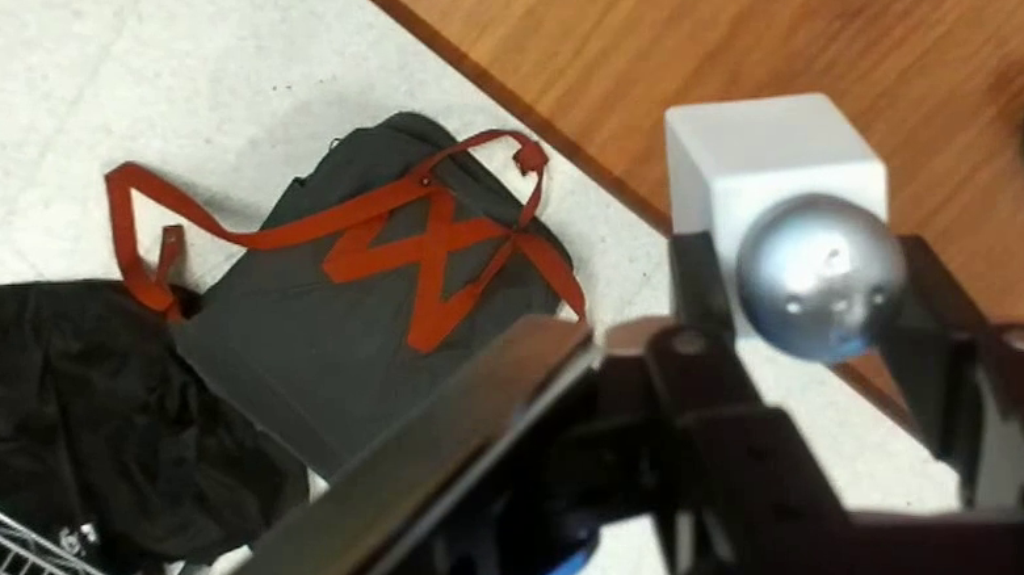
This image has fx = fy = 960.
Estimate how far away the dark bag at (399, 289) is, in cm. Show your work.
True size ≈ 39.8 cm
Endpoints: (173, 331), (567, 258)
Apparent size = √((567 - 173)² + (331 - 258)²) = 401 px
Depth = focal length × true size / apparent size = 960 × 39.8 / 401 = 95.3 cm
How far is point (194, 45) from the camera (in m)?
0.95
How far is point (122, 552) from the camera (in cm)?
104.7
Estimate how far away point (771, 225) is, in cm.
15.5
